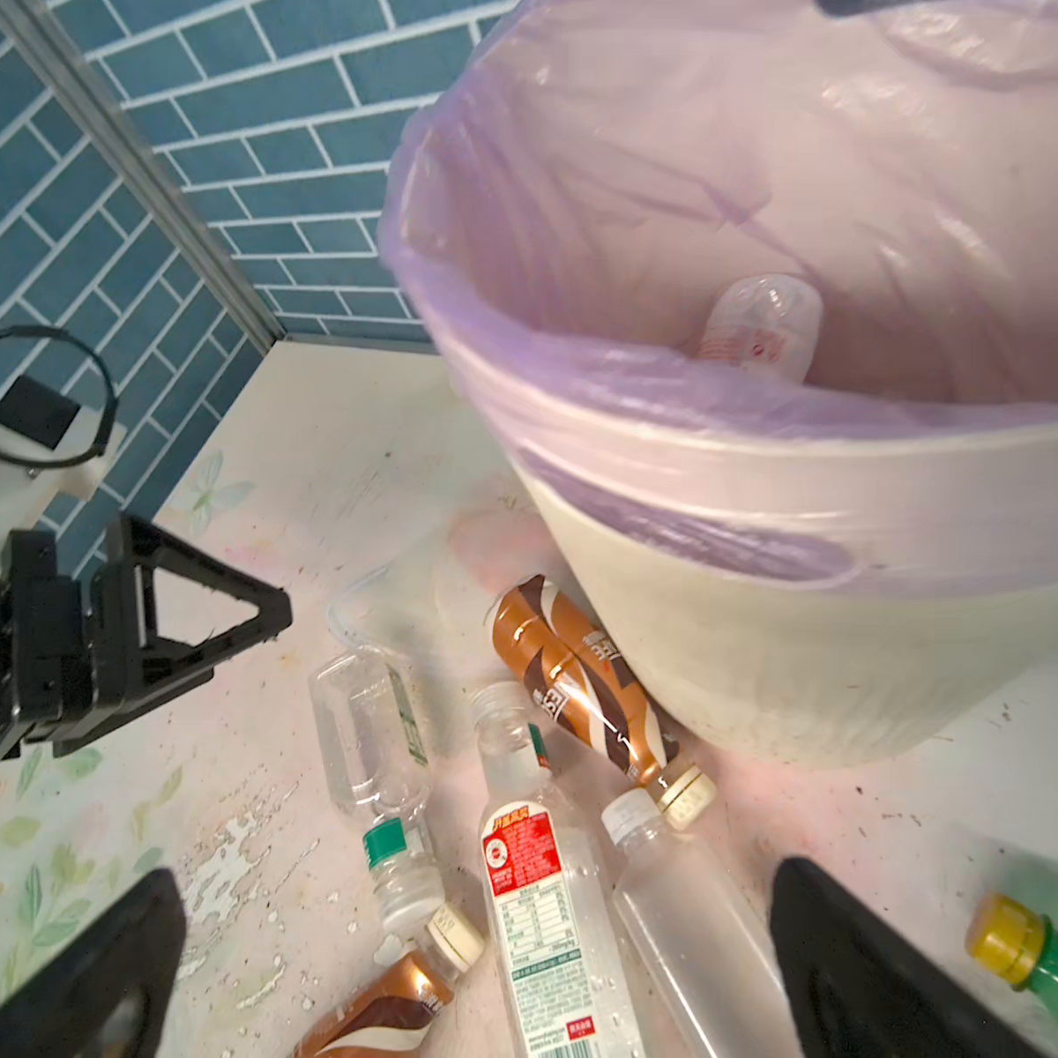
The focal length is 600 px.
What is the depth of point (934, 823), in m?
0.310
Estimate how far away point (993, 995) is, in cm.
27.2
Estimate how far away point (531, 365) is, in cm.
13.2
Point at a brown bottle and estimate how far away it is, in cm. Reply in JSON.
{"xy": [381, 1026], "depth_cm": 32.1}
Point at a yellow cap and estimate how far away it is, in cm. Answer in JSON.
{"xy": [1010, 931], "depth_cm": 24.9}
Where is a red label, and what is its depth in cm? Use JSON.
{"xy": [522, 857], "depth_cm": 31.9}
